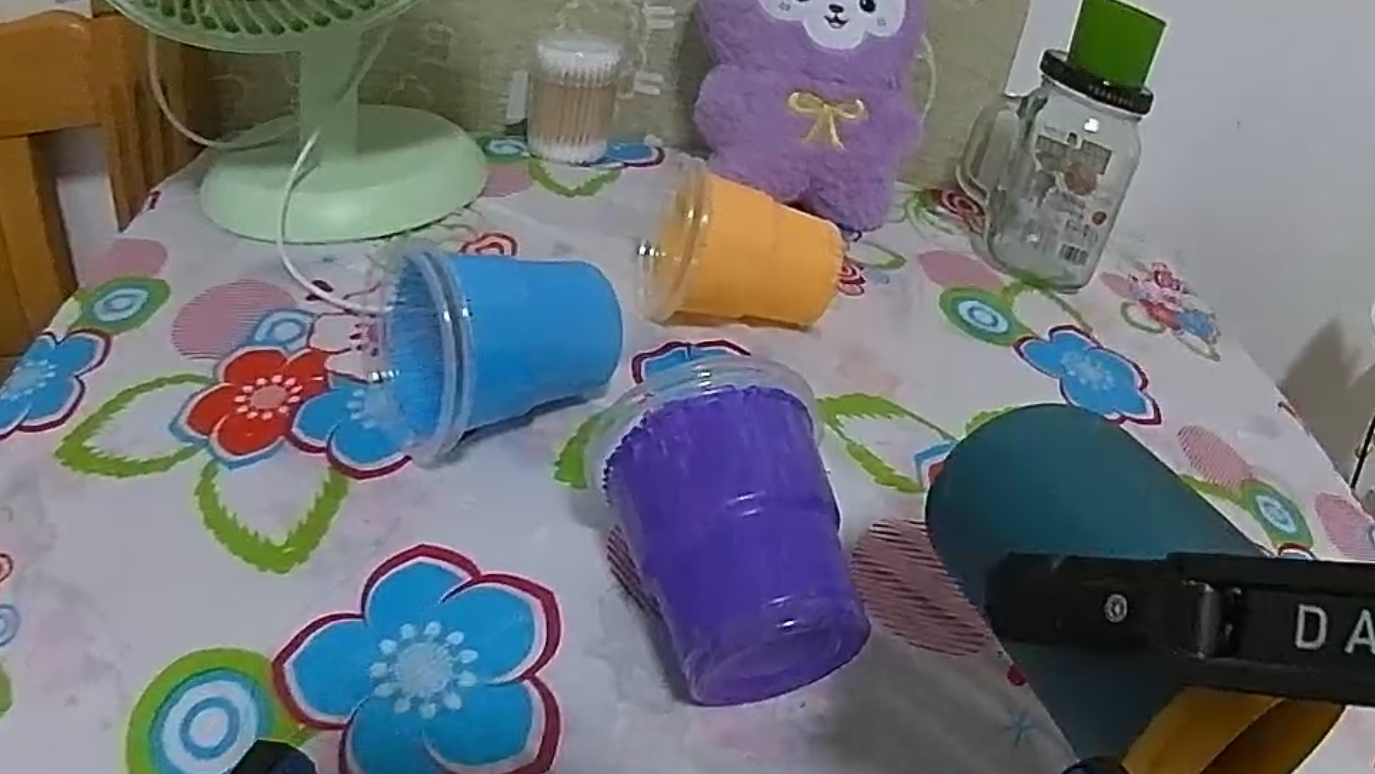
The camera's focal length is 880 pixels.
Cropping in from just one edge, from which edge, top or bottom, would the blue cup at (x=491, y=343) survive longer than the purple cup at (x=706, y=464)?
Bottom
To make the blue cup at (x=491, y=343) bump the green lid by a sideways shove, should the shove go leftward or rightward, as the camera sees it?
Rightward
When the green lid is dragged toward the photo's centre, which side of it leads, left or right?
Left
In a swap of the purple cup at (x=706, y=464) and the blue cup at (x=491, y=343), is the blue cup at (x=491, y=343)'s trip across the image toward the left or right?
Right
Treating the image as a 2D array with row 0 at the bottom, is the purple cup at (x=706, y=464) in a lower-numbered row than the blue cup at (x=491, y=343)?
Yes
